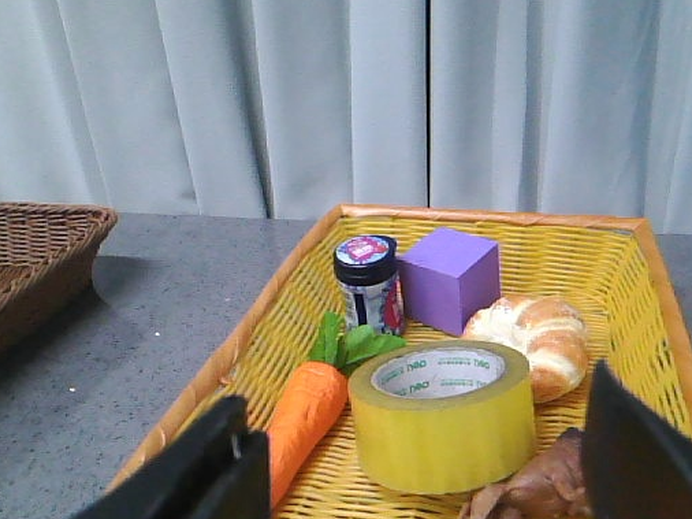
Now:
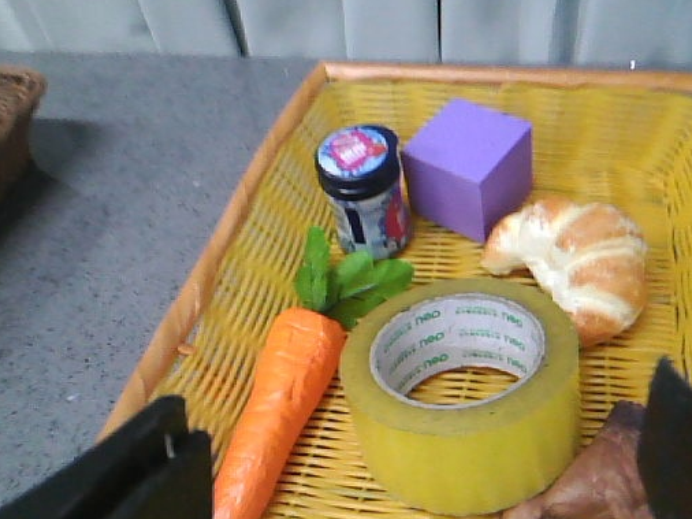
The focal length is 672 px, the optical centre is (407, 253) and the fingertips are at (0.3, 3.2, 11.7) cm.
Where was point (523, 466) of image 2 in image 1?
[488, 449]
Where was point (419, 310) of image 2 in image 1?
[409, 358]
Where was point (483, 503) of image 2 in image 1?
[457, 482]
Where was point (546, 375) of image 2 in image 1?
[505, 380]
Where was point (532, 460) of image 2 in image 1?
[495, 445]
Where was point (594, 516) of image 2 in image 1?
[546, 505]
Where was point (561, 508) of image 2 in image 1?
[518, 492]
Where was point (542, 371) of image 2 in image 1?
[502, 378]
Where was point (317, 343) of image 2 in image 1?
[329, 383]
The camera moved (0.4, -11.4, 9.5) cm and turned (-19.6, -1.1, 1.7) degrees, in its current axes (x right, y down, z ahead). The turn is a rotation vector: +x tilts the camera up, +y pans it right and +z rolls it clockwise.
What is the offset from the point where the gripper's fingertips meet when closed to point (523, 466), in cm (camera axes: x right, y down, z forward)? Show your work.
In image 1: (488, 449)
Lens distortion: small
With the camera's turn undone = (488, 449) rotated by (19.6, 1.1, -1.7) degrees = (500, 211)
Shift in y = 211 - 466 = -255 px
Pixels from centre = 211 - 253 = -42 px
Depth = (focal length * move down - pixels from centre * move ahead) / shift = (672 * (-11.4) - (-42) * 9.5) / (-255) = (-7660.8 - (-399)) / (-255) = -7261.8 / (-255) = 28.5 cm
Right of the camera = (x - centre x) * depth / focal length = (523 - 407) * 28.5 / 672 = 4.9 cm
Down from the camera = (y - centre y) * depth / focal length = (466 - 253) * 28.5 / 672 = 9.0 cm
From the fingertips = (right, down, depth) - fingertips = (4.9, 9.0, 28.5) - (0.3, 3.2, 11.7) = (4.6, 5.8, 16.8) cm
Is that point where the fingertips would close? no
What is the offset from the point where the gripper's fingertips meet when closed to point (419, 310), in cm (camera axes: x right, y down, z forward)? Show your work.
In image 1: (409, 358)
Lens distortion: small
With the camera's turn undone = (409, 358) rotated by (19.6, 1.1, -1.7) degrees = (422, 126)
Shift in y = 126 - 310 = -184 px
Pixels from centre = 126 - 253 = -127 px
Depth = (focal length * move down - pixels from centre * move ahead) / shift = (672 * (-11.4) - (-127) * 9.5) / (-184) = (-7660.8 - (-1206.5)) / (-184) = -6454.3 / (-184) = 35.1 cm
Right of the camera = (x - centre x) * depth / focal length = (419 - 407) * 35.1 / 672 = 0.6 cm
Down from the camera = (y - centre y) * depth / focal length = (310 - 253) * 35.1 / 672 = 3.0 cm
From the fingertips = (right, down, depth) - fingertips = (0.6, 3.0, 35.1) - (0.3, 3.2, 11.7) = (0.3, -0.2, 23.4) cm
Is that point where the fingertips would close? no
